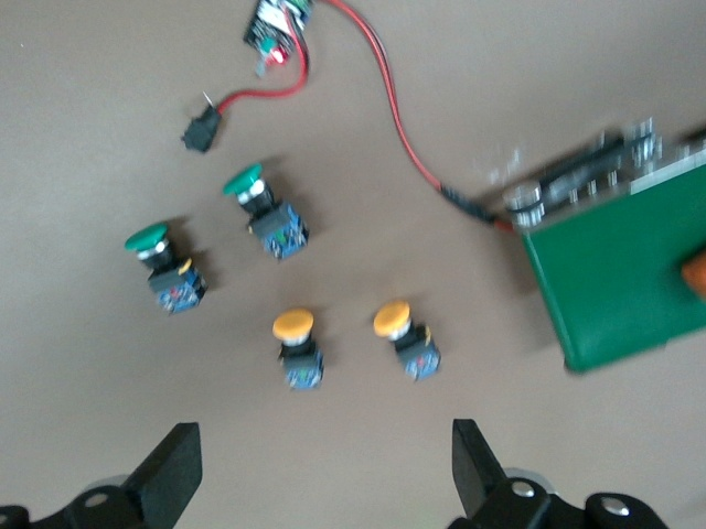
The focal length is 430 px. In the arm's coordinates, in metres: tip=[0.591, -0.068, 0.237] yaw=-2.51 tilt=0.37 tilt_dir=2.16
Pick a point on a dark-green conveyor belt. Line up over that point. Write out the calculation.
Dark-green conveyor belt: at (618, 274)
Spot straight below the gripper: (347, 215)
Gap right in the image: about 0.213 m
Gap up in the image: about -0.027 m
Image right, in the arm's axes = (cos(yaw), sin(yaw)) = (cos(-2.51), sin(-2.51)) = (-0.807, -0.590)
Image up, in the arm's axes = (-sin(yaw), cos(yaw)) = (0.590, -0.807)
Move = gap right * image right + gap up * image up = 0.213 * (-0.807, -0.590) + (-0.027) * (0.590, -0.807) = (-0.188, -0.104) m
Target = tip + move = (0.591, -0.068) + (-0.188, -0.104) = (0.403, -0.172) m
Length of the move = sqrt((-0.188)^2 + (-0.104)^2) = 0.215 m
Lined up to begin with (within 0.02 m)? 0.215 >= 0.02, so no
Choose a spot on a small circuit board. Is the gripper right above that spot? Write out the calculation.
Small circuit board: at (277, 28)
Spot straight below the gripper: (347, 215)
Gap right in the image: about -0.048 m
Gap up in the image: about 0.150 m
Image right, in the arm's axes = (cos(yaw), sin(yaw)) = (cos(-2.51), sin(-2.51)) = (-0.807, -0.590)
Image up, in the arm's axes = (-sin(yaw), cos(yaw)) = (0.590, -0.807)
Move = gap right * image right + gap up * image up = -0.048 * (-0.807, -0.590) + 0.150 * (0.590, -0.807) = (0.127, -0.093) m
Target = tip + move = (0.591, -0.068) + (0.127, -0.093) = (0.718, -0.161) m
Length of the move = sqrt(0.127^2 + (-0.093)^2) = 0.157 m
Lined up (within 0.02 m)? 0.157 >= 0.02, so no
